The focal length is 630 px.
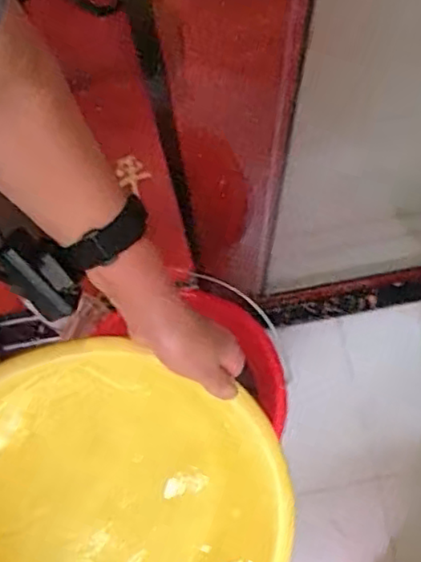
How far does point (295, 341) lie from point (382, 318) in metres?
0.17

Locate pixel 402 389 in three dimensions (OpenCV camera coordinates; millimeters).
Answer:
(356, 200, 1148)

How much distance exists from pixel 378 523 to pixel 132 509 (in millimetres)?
622

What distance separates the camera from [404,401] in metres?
1.14

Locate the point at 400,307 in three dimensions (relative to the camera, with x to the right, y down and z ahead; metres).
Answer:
(0.359, 0.050, 1.172)

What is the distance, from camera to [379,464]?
3.672 ft

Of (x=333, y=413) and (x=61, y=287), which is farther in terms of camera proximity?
(x=333, y=413)

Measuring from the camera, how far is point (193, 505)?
24.67 inches

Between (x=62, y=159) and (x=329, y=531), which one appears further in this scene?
(x=329, y=531)

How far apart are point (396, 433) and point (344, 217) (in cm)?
53.5

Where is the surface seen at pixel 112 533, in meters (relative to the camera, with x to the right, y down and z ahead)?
(-0.093, 0.242, 0.619)

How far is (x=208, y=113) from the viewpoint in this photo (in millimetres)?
444

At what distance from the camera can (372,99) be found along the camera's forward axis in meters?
0.50

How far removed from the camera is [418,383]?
1.14 metres

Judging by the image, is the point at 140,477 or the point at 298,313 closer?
the point at 140,477

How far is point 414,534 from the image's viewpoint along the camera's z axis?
42.58 inches

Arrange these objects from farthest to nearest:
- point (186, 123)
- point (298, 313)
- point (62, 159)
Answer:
point (298, 313)
point (186, 123)
point (62, 159)

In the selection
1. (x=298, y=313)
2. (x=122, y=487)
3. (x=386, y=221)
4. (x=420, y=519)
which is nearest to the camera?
(x=122, y=487)

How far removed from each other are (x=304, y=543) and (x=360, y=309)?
432 millimetres

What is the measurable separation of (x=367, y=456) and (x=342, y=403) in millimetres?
102

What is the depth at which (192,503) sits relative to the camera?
627 mm

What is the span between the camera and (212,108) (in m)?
0.44

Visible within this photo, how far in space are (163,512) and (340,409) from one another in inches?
23.55
